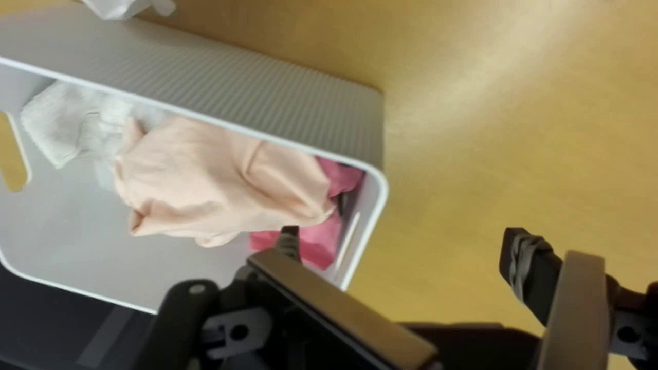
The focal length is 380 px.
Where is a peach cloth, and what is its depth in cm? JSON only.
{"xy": [213, 184], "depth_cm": 34.6}
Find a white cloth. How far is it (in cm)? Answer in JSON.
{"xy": [74, 117], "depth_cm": 43.0}
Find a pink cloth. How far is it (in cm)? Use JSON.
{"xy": [318, 235], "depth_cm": 42.9}
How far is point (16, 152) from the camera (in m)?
0.495
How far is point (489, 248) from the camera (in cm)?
52.0
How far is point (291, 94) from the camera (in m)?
0.337
